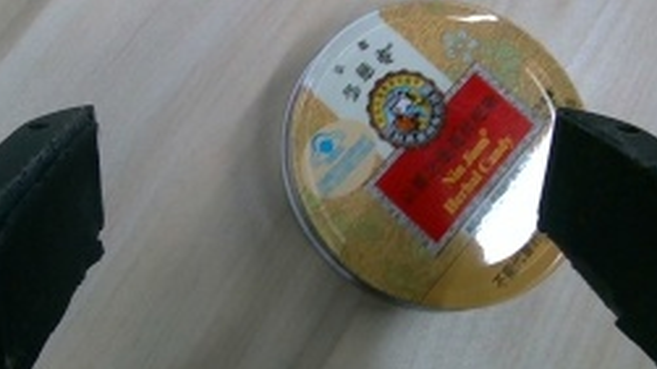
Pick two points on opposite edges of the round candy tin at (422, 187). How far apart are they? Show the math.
Actual size ≈ 6.8 cm
Endpoints: (407, 302), (448, 3)
Size in the image = √((448 − 407)² + (302 − 3)²) = 302 px
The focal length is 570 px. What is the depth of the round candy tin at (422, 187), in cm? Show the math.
Depth = focal length × actual size / size in the image = 570 × 6.8 / 302 = 12.8 cm
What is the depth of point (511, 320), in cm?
14.2
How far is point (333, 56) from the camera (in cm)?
13.0
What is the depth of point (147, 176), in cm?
14.4
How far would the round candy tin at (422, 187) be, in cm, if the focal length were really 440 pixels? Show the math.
Depth = focal length × actual size / size in the image = 440 × 6.8 / 302 = 9.9 cm
